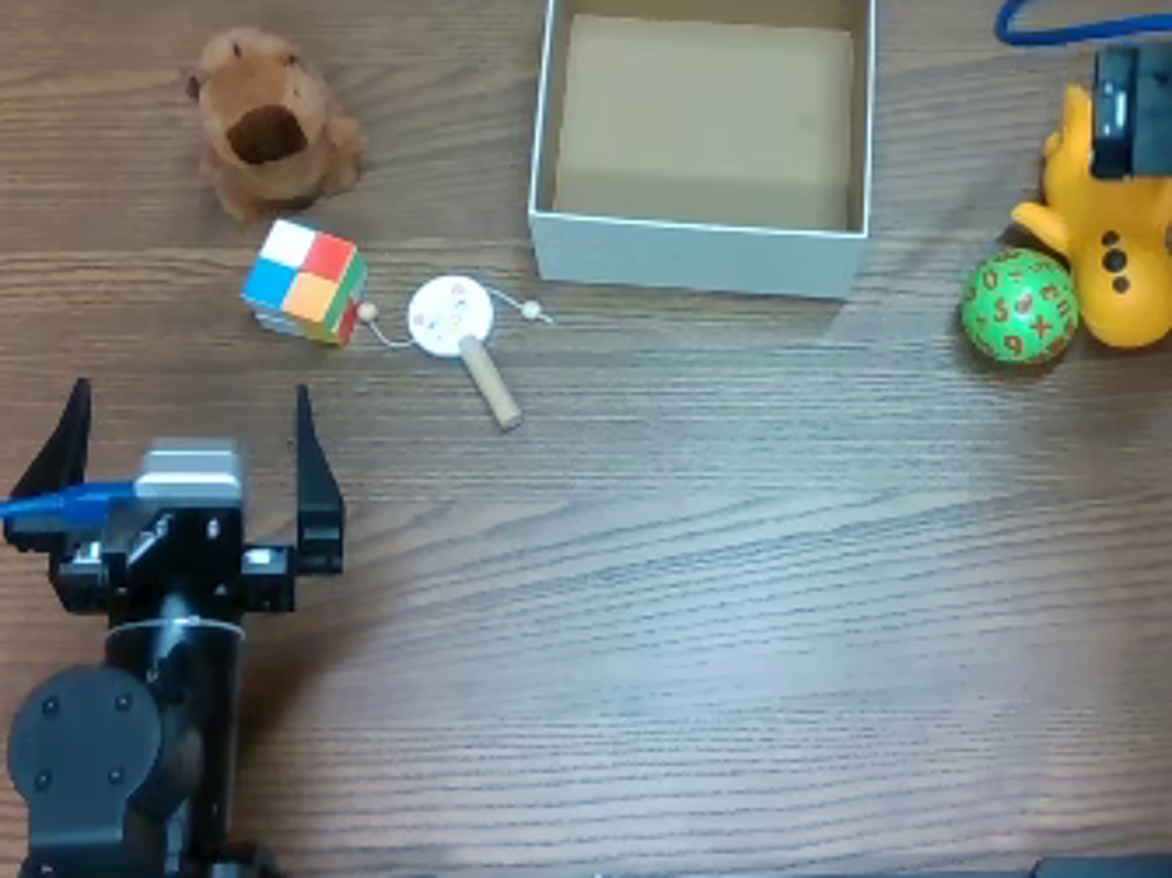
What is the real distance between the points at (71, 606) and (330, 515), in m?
0.13
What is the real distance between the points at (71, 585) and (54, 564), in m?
0.02
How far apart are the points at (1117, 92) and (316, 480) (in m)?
0.43
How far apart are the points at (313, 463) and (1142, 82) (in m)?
0.44
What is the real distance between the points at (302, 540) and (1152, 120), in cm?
45.0
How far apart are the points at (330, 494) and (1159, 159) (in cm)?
42.5
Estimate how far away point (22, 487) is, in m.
0.69
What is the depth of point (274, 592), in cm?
71.9
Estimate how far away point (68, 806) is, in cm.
57.8
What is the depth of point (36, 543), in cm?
70.3
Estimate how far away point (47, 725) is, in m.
0.59
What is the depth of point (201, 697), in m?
0.67
